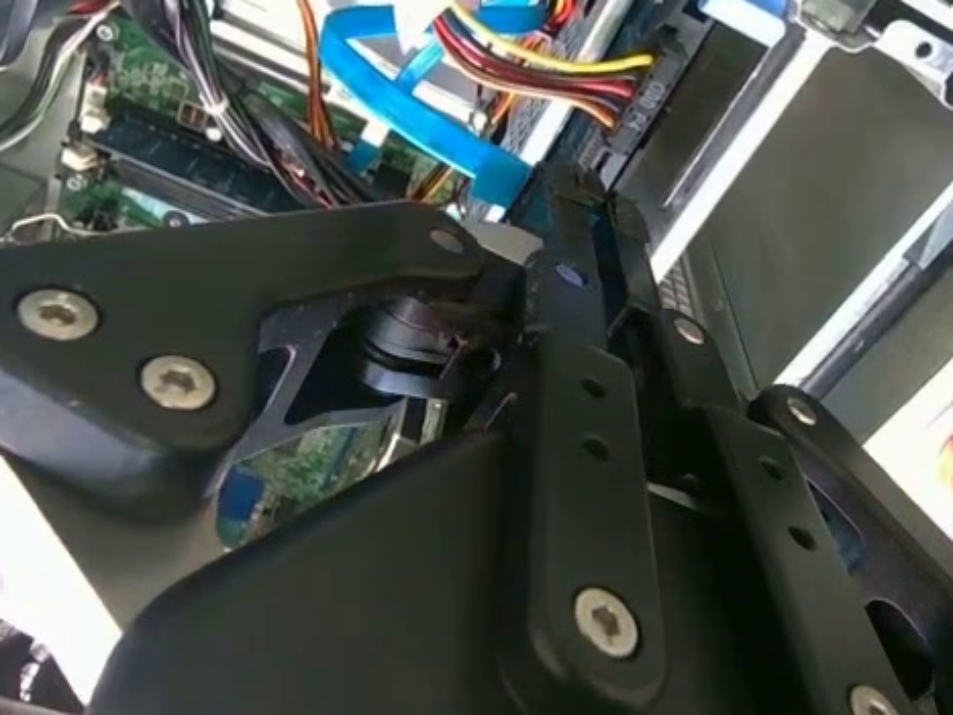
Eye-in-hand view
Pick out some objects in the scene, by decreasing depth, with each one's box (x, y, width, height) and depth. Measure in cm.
1. green motherboard: [220, 417, 172, 130], 44.1 cm
2. green motherboard: [51, 16, 386, 215], 30.7 cm

